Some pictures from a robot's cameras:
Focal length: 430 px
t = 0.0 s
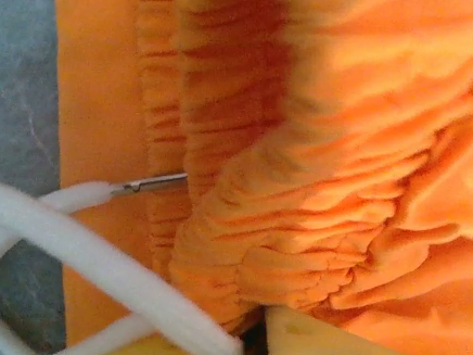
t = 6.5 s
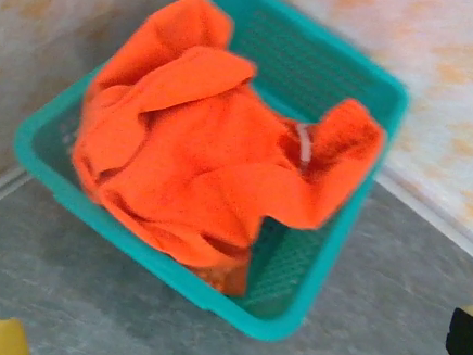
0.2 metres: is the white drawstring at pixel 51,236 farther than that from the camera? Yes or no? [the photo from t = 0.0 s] No
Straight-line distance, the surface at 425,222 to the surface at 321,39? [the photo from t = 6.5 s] About 0.259 metres
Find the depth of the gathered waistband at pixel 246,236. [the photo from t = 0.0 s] About 0.084 metres
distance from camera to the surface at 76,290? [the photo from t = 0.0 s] About 0.095 metres
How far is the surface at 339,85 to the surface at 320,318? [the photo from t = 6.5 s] About 0.271 metres
